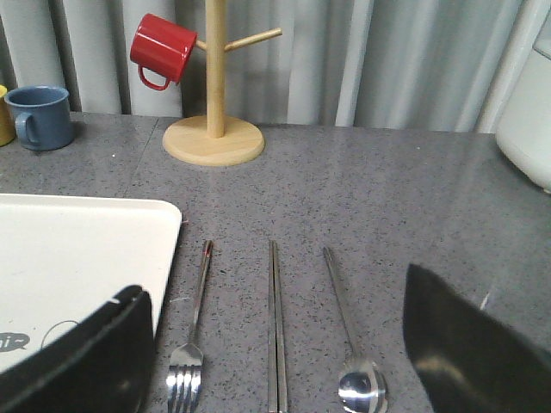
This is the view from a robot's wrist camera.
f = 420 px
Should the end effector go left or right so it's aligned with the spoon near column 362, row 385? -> Right for the spoon near column 362, row 385.
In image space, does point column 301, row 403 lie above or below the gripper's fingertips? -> Point column 301, row 403 appears below the gripper's fingertips in the frame.
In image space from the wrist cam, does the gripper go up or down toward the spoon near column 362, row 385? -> Down in the wrist-cam view.
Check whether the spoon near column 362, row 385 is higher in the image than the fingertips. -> No.
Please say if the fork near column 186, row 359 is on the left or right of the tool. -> left
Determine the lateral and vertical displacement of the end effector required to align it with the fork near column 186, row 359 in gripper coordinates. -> It's 2.7 inches to the left and 6.1 inches down in the gripper's frame.
